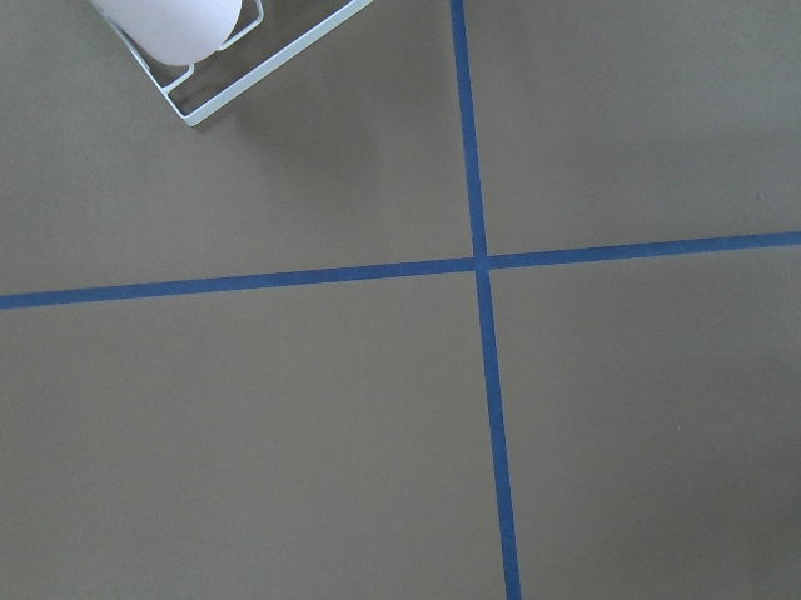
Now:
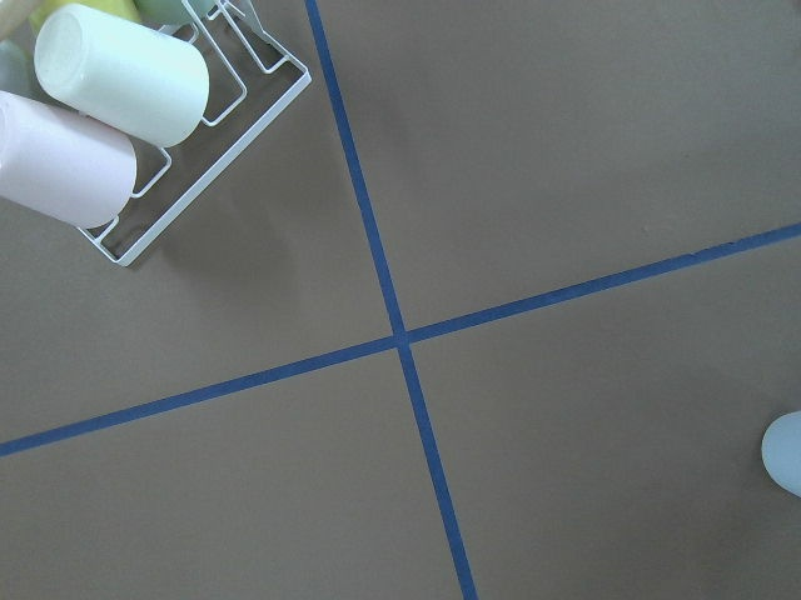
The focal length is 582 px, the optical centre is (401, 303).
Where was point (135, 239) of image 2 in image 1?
[207, 98]
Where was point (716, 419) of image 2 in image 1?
[791, 406]
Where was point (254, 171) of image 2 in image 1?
[351, 48]
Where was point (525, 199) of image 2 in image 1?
[641, 138]
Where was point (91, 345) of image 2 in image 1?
[143, 206]
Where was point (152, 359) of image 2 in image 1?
[208, 233]
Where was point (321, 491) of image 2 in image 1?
[369, 405]
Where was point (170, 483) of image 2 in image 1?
[210, 367]
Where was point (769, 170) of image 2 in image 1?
out of view
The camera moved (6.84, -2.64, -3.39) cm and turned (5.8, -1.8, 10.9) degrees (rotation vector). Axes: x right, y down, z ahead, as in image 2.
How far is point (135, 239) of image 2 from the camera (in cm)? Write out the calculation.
Same point in image 1: (207, 98)
Lens distortion: small
Corrected for the turn = (207, 98) rotated by (-5.8, 1.8, -10.9) degrees = (203, 200)
Disparity in x = 203 - 135 = 68 px
Pixels from centre = 203 - 401 = -198 px
Depth = (focal length * move right - pixels from centre * move ahead) / disparity = (582 * 6.84 - (-198) * (-3.39)) / 68 = (3980.88 - 671.22) / 68 = 3309.66 / 68 = 48.7 cm
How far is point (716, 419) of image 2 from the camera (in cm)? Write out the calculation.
Same point in image 1: (791, 406)
Lens distortion: small
Corrected for the turn = (791, 406) rotated by (-5.8, 1.8, -10.9) degrees = (844, 389)
Disparity in x = 844 - 716 = 128 px
Pixels from centre = 844 - 401 = 443 px
Depth = (focal length * move right - pixels from centre * move ahead) / disparity = (582 * 6.84 - 443 * (-3.39)) / 128 = (3980.88 - (-1501.77)) / 128 = 5482.65 / 128 = 42.8 cm
